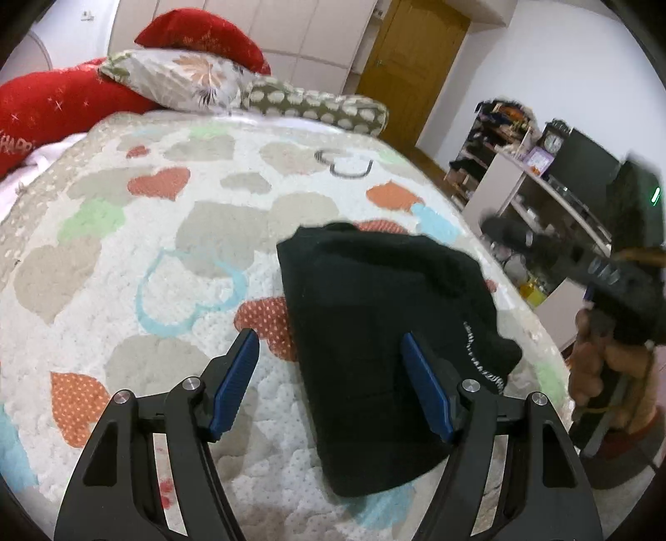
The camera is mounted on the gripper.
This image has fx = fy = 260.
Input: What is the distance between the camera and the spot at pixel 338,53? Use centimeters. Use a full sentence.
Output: From where the picture was taken, the spot at pixel 338,53 is about 148.6 cm away.
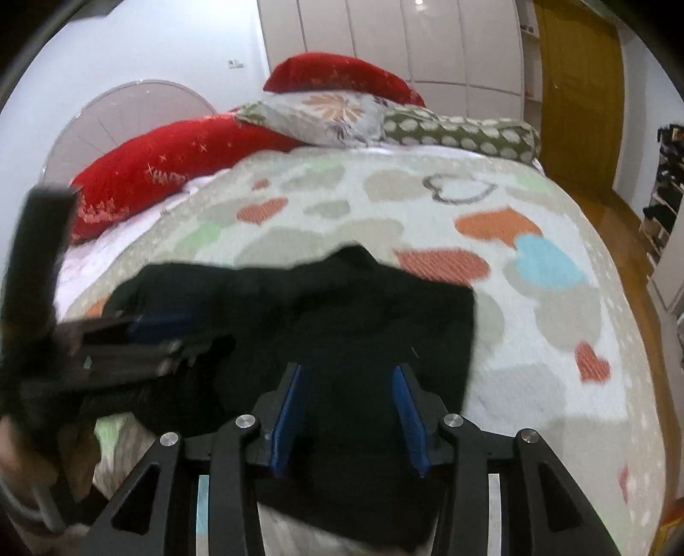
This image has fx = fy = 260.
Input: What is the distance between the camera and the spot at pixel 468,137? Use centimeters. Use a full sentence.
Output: From where the picture was taken, the spot at pixel 468,137 is about 48.9 cm away.
